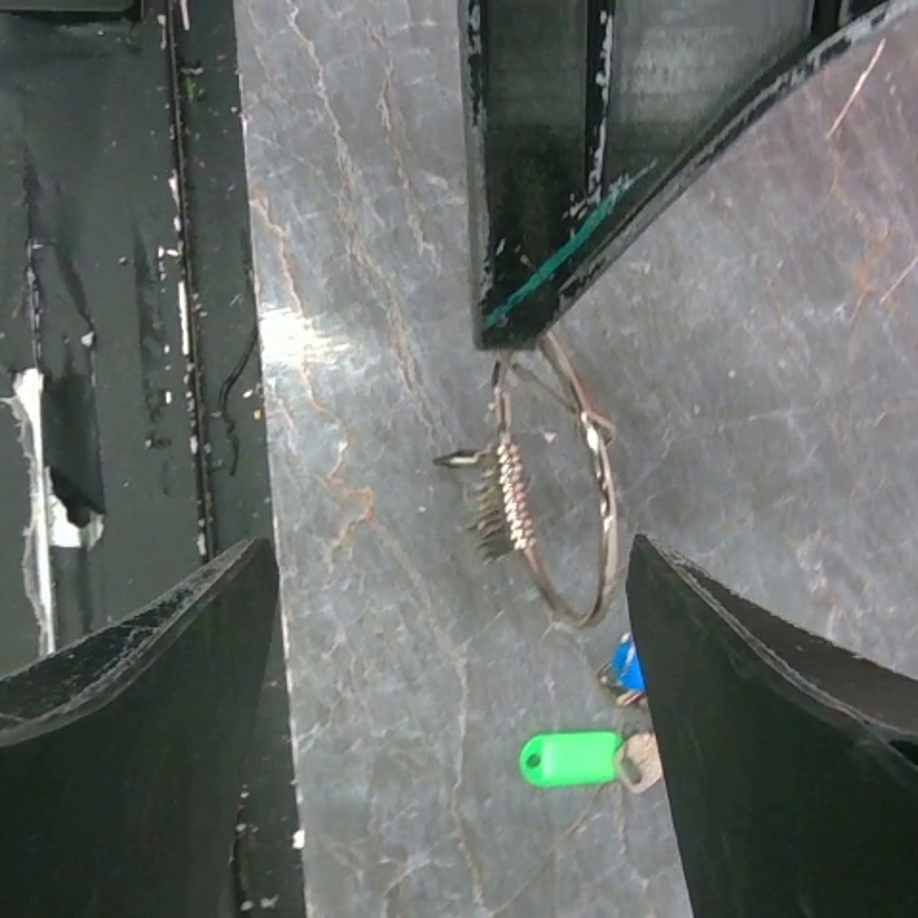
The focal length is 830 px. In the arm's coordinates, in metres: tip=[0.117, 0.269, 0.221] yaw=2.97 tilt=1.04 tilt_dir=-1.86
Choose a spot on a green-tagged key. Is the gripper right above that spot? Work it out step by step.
Green-tagged key: pixel (568, 760)
Spot straight below the gripper: (358, 574)
Gap right in the image ≈ 0.090 m
Gap up in the image ≈ -0.080 m
Image right, in the arm's axes = (cos(yaw), sin(yaw)) = (cos(2.97), sin(2.97)) = (-0.985, 0.171)
Image up, in the arm's axes = (-sin(yaw), cos(yaw)) = (-0.171, -0.985)
Move = gap right × image right + gap up × image up = 0.090 × (-0.985, 0.171) + (-0.080) × (-0.171, -0.985) = (-0.075, 0.094) m
Goal = tip + move = (0.117, 0.269) + (-0.075, 0.094) = (0.042, 0.363) m
Distance to move = √((-0.075)² + 0.094²) = 0.120 m
Lined up (within 0.02 m)? 0.120 ≥ 0.02, so no
